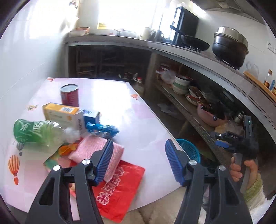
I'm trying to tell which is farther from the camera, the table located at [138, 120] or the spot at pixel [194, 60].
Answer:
The spot at pixel [194, 60]
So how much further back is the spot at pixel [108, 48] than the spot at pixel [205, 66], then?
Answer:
Roughly 605 mm
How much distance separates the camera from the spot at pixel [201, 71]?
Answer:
Roughly 518 mm
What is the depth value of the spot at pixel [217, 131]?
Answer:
Roughly 547 mm
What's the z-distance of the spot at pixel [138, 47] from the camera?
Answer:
Roughly 1047 mm
